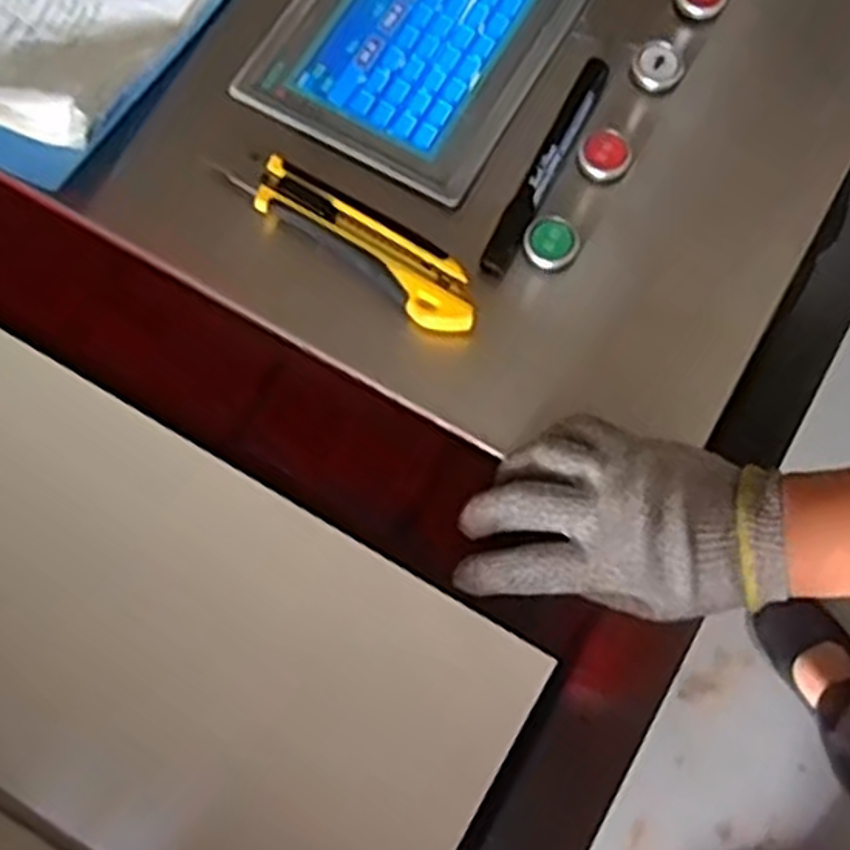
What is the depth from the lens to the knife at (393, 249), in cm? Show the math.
Opposite edges: (256, 184), (476, 317)
Actual size across the view ≈ 13.0 cm
Size in pixels = √((476 − 256)² + (317 − 184)²) = 257 px
Focal length ≈ 980 px
Depth = focal length × actual size / size in pixels = 980 × 13.0 / 257 = 49.6 cm
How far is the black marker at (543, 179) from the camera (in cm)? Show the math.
Opposite edges: (602, 61), (488, 274)
Actual size across the view ≈ 13.1 cm
Size in pixels = √((602 − 488)² + (274 − 61)²) = 242 px
Depth = focal length × actual size / size in pixels = 980 × 13.1 / 242 = 53.0 cm
